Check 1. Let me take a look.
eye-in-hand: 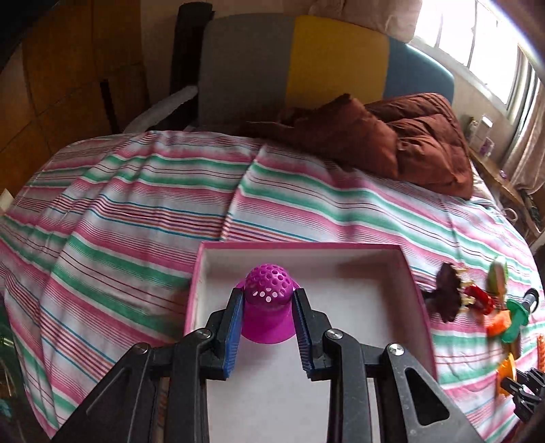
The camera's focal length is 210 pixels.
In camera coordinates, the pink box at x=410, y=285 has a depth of 15.4 centimeters.
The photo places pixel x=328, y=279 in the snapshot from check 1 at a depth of 18.2 centimeters.
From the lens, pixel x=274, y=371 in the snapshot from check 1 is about 13.4 centimeters away.
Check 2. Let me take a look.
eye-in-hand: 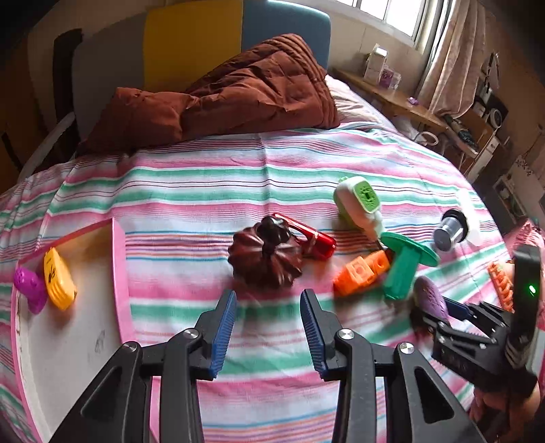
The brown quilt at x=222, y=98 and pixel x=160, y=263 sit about 25.8 centimeters from each other.
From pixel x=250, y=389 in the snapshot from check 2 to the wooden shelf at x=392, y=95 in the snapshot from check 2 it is 116.0 centimeters.
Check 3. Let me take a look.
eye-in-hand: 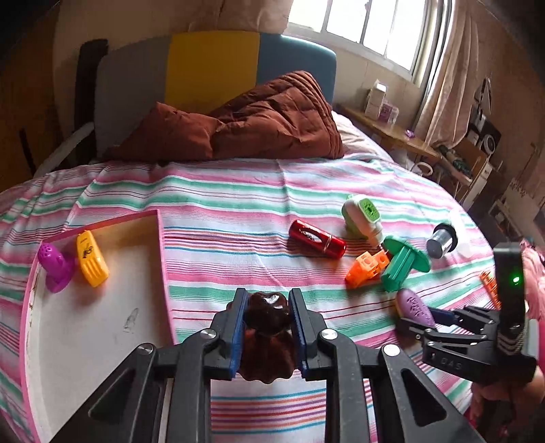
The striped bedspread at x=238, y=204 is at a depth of 28.5 centimeters.
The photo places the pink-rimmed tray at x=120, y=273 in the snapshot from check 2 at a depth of 14.7 centimeters.
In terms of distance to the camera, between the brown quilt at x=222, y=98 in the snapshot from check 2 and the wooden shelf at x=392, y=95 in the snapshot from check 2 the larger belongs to the wooden shelf.
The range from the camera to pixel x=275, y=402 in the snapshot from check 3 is 12.8 centimeters.
